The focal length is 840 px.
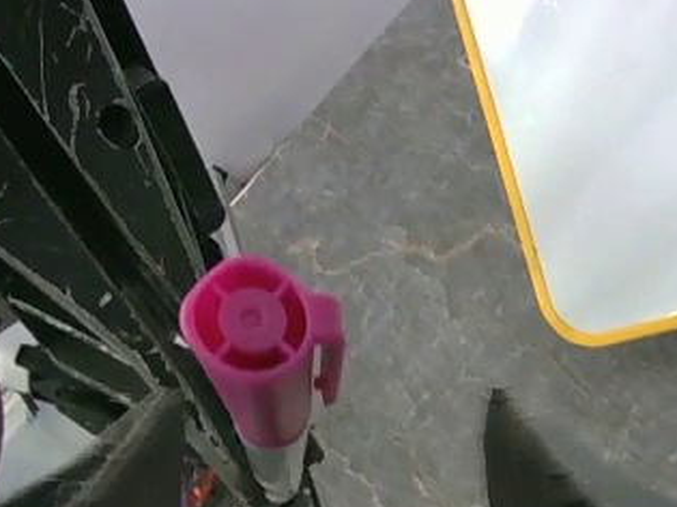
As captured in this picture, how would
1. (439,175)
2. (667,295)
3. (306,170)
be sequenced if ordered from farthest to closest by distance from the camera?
(306,170), (439,175), (667,295)

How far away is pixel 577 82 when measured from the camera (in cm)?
36.1

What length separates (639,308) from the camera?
0.347 metres

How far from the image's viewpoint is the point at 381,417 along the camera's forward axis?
471 mm

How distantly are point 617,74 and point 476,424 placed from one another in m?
0.180

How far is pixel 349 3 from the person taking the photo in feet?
2.489

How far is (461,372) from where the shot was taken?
444 millimetres

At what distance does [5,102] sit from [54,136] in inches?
0.49

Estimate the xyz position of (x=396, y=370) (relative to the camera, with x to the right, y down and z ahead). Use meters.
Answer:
(0.034, 0.068, 0.482)

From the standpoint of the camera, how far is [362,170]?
0.615 m

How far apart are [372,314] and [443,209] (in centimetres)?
7.9

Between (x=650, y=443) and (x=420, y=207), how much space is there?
24.0 centimetres

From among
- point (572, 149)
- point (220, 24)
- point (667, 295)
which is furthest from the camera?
point (220, 24)

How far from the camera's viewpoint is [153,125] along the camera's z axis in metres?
0.200

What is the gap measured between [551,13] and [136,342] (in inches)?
10.55

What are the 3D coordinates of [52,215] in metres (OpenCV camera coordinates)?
(-0.056, -0.007, 0.167)

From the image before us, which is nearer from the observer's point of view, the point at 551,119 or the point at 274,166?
the point at 551,119

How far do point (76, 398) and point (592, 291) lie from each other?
0.290 m

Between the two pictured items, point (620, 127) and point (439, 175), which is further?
point (439, 175)

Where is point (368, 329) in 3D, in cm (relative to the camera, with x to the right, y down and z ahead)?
(1.9, 4.8, 51.9)

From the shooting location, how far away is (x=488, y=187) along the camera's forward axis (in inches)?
19.79

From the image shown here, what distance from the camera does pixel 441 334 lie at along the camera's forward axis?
0.468 m

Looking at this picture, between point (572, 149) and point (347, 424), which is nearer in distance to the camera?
point (572, 149)
